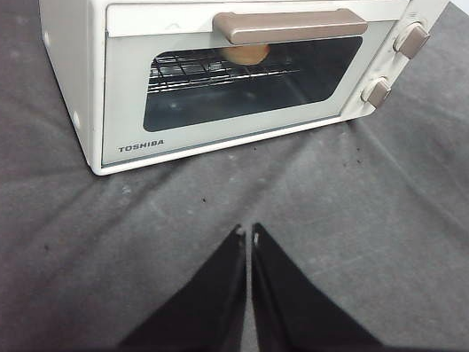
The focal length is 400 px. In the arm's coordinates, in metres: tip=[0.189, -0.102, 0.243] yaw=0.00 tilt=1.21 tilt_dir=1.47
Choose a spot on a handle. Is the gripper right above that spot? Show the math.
Handle: at (289, 26)
Spot straight below the gripper: below the picture
Gap right in the picture ≈ 0.036 m
Gap up in the picture ≈ 0.194 m
Picture right, in the arm's axes = (cos(yaw), sin(yaw)) = (cos(0.00), sin(0.00)) = (1.000, 0.000)
Picture up, in the arm's axes = (-sin(yaw), cos(yaw)) = (0.000, 1.000)
Move = gap right · picture right + gap up · picture up = 0.036 · (1.000, 0.000) + 0.194 · (0.000, 1.000) = (0.036, 0.194) m
Goal = tip + move = (0.189, -0.102) + (0.036, 0.194) = (0.225, 0.092) m
Length of the move = √(0.036² + 0.194²) = 0.197 m
Lined up (within 0.02 m)? 0.197 ≥ 0.02, so no
